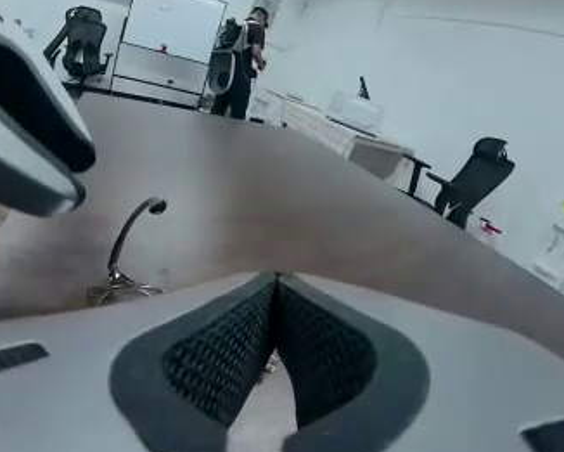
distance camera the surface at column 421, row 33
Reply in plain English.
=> As far as I can tell, the surface at column 421, row 33 is 6.6 ft from the camera.
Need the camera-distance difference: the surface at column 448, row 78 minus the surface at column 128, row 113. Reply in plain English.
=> The front-to-back separation from the surface at column 128, row 113 back to the surface at column 448, row 78 is 4.5 ft.
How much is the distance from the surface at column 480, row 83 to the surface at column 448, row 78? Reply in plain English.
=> The 3D distance between the surface at column 480, row 83 and the surface at column 448, row 78 comes to 1.0 ft.
